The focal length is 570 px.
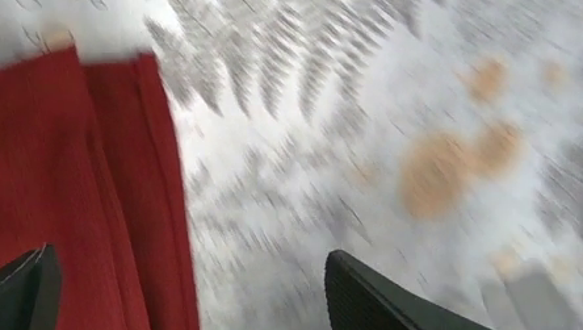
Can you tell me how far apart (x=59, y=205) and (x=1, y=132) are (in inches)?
1.43

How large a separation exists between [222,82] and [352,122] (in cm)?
6.9

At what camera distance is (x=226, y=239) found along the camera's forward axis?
0.253 meters

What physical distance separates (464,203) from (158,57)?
0.185 metres

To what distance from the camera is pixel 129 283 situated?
225mm

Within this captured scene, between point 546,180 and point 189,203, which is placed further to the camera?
point 546,180

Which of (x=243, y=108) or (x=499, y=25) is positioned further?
(x=499, y=25)

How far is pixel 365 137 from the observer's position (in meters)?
0.278

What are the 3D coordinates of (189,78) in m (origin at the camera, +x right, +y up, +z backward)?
(-0.042, 0.035, -0.229)

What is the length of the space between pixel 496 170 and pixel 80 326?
0.230 metres

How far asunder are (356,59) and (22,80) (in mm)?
146

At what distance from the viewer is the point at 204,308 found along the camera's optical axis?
256mm

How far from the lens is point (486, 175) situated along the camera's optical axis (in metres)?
0.322

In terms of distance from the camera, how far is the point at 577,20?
1.071ft

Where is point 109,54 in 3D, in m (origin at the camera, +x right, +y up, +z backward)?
(-0.070, 0.043, -0.210)

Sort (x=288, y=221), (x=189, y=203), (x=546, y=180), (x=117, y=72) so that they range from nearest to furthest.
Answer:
(x=117, y=72)
(x=189, y=203)
(x=288, y=221)
(x=546, y=180)

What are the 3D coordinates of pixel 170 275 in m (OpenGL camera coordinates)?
(-0.052, -0.048, -0.237)

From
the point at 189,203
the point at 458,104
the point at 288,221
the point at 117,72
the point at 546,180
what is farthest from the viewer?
the point at 546,180

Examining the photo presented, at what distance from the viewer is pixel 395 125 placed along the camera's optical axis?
28.5 centimetres

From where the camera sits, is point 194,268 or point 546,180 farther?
point 546,180

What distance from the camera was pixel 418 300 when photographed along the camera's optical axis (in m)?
0.109

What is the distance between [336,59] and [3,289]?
0.623 ft

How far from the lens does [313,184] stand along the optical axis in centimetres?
26.9
